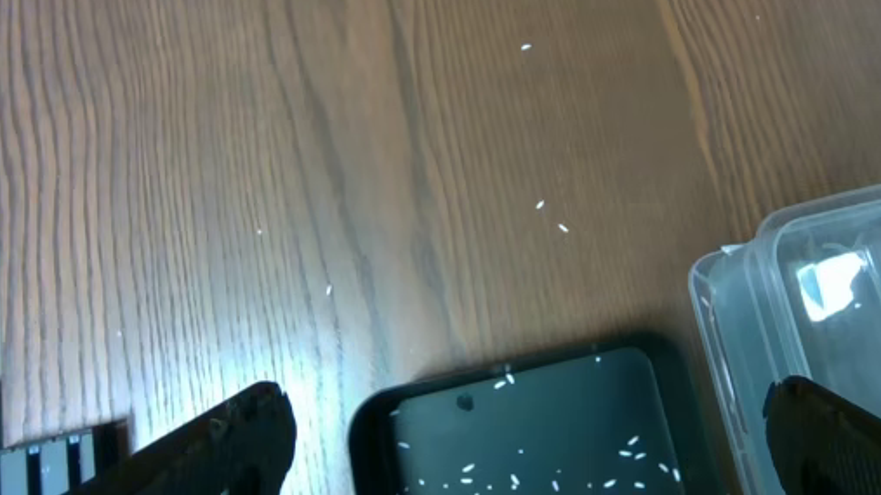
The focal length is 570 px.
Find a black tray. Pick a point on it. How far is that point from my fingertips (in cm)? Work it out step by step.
Where the fingertips would meet: at (520, 411), depth ~ 9.5 cm
Black tray: at (504, 433), depth ~ 32.9 cm
Forward = object depth - fingertip depth = 32.9 - 9.5 = 23.4 cm
Right of the fingertips ~ -1.1 cm
Down from the fingertips ~ 9.6 cm
Total distance = sqrt(forward**2 + right**2 + down**2) = sqrt(23.4**2 + (-1.1)**2 + 9.6**2) = 25.3 cm
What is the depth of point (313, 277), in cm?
34.1
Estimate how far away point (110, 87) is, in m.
0.36
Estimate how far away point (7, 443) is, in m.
0.30
